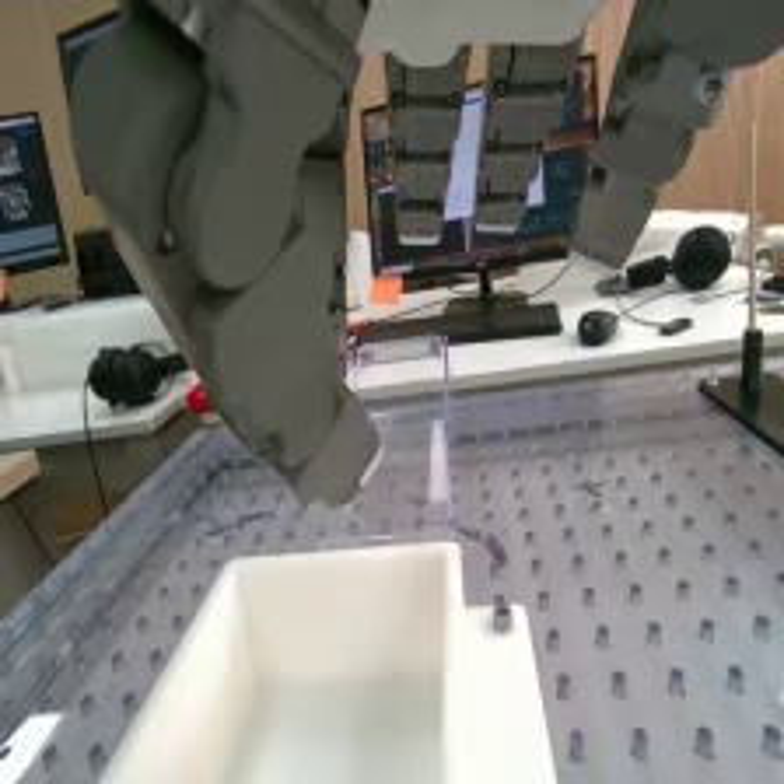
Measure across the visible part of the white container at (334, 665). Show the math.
Real size ≈ 15.3 cm
Endpoints: (169, 665), (533, 665)
Apparent size = 533 − 169 = 364 px
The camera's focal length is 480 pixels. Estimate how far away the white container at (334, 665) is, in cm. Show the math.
Distance from the camera = focal length × real size / apparent size = 480 × 15.3 / 364 = 20.2 cm
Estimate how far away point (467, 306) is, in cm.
115.9
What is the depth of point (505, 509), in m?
0.340
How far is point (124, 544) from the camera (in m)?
0.379
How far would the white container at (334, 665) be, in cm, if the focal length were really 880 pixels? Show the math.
Distance from the camera = focal length × real size / apparent size = 880 × 15.3 / 364 = 37.0 cm
